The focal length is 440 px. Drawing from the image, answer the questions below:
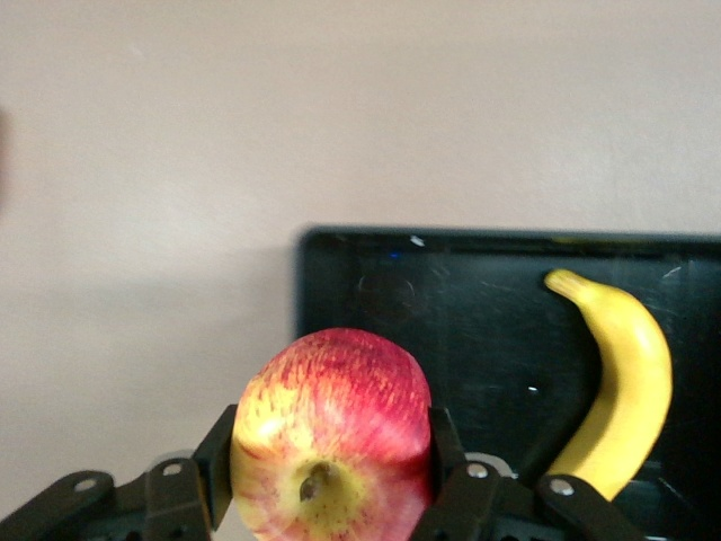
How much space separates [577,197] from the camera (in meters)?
0.313

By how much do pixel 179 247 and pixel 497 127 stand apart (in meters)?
0.258

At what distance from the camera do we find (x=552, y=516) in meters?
0.098

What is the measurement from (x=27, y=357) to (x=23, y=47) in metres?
0.251

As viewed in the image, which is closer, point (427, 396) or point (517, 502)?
point (517, 502)

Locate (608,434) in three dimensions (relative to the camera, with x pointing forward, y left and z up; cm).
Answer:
(29.1, -16.5, -10.7)

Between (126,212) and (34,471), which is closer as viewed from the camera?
(126,212)

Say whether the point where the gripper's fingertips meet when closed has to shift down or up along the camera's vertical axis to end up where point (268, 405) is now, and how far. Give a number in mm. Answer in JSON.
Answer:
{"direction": "up", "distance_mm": 24}

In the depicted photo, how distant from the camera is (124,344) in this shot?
35.6 centimetres

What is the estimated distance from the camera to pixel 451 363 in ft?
1.084

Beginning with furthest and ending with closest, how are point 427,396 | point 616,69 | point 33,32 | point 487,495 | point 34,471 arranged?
point 34,471 → point 33,32 → point 616,69 → point 427,396 → point 487,495

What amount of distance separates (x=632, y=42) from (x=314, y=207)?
9.91 inches

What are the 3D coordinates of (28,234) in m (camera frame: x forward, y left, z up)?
(0.356, 0.276, 0.033)

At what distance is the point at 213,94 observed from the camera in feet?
1.088

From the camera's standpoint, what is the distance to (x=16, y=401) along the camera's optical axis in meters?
0.371

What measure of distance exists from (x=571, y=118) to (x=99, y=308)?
393mm

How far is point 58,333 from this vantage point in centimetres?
36.1

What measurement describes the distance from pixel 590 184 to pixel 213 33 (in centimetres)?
30.1

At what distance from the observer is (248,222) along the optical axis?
338 millimetres

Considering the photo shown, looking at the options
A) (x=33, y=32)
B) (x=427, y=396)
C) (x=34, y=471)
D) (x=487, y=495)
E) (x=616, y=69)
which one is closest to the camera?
(x=487, y=495)

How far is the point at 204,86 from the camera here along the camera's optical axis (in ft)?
1.089

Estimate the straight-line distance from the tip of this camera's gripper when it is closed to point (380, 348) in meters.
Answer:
0.045

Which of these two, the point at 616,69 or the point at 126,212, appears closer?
the point at 616,69

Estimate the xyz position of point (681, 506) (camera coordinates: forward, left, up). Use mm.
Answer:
(323, -236, -172)

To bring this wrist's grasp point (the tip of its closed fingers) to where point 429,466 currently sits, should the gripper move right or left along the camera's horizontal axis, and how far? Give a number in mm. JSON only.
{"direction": "right", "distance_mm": 30}

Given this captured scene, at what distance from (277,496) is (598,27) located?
0.351 meters

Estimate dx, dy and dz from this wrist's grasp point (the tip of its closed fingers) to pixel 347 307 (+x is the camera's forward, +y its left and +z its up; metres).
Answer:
(0.170, 0.002, 0.038)
